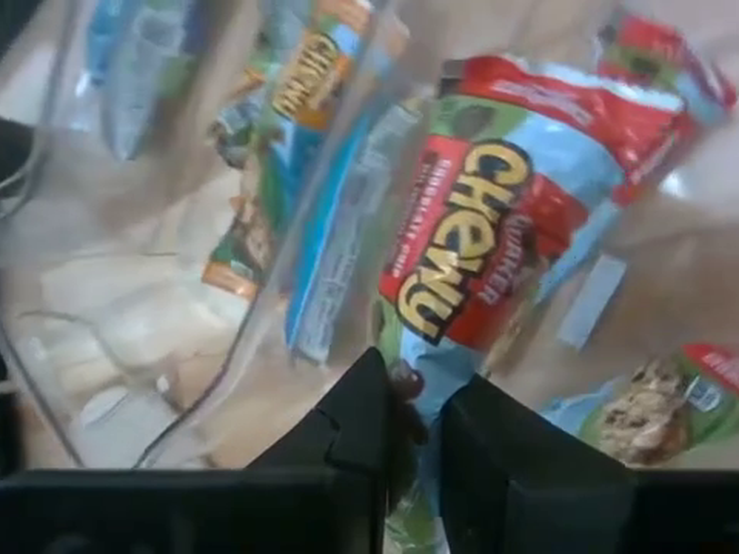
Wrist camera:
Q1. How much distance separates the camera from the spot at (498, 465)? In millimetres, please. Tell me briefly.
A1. The camera is separated from the spot at (498, 465) by 62 millimetres.

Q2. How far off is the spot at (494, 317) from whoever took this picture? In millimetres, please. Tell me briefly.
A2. The estimated depth of the spot at (494, 317) from the camera is 83 millimetres.

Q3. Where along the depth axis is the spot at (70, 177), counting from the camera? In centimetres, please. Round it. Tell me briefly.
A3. Along the camera's viewing axis, the spot at (70, 177) is 39 centimetres out.

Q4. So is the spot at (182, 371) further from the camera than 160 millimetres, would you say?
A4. Yes.

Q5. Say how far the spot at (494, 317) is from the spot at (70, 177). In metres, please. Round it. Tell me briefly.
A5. The distance separating the spot at (494, 317) and the spot at (70, 177) is roughly 0.41 metres.

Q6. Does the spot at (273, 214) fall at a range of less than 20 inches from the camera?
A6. Yes.

